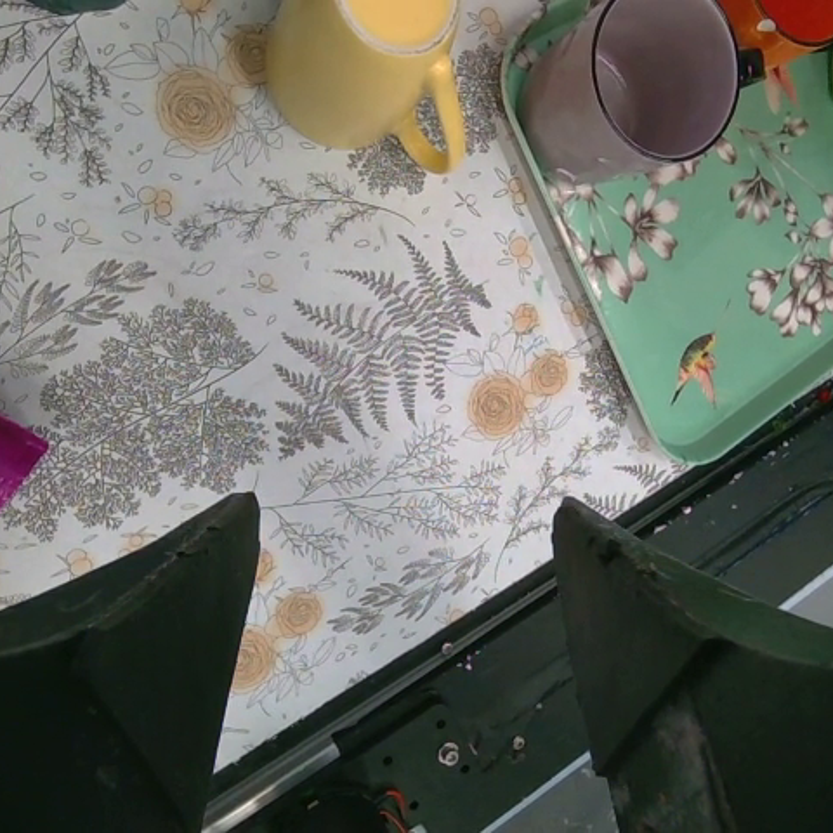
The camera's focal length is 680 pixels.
If the camera pans right, does the green tray at (741, 268) leave the frame earlier or later than whatever is at the centre right now?
a. earlier
b. later
=> b. later
If a robot mixed up left and right and fetched what it thought was the right one of the orange mug at (787, 30) and the pale yellow-green ceramic mug at (356, 65) in this image, which would it bring, the orange mug at (787, 30) or the pale yellow-green ceramic mug at (356, 65)?
a. the pale yellow-green ceramic mug
b. the orange mug
=> a. the pale yellow-green ceramic mug
Wiping the photo from its right edge toward its left edge, which gets reached sooner, the pale yellow-green ceramic mug at (356, 65) or the orange mug at (787, 30)?
a. the pale yellow-green ceramic mug
b. the orange mug
=> b. the orange mug
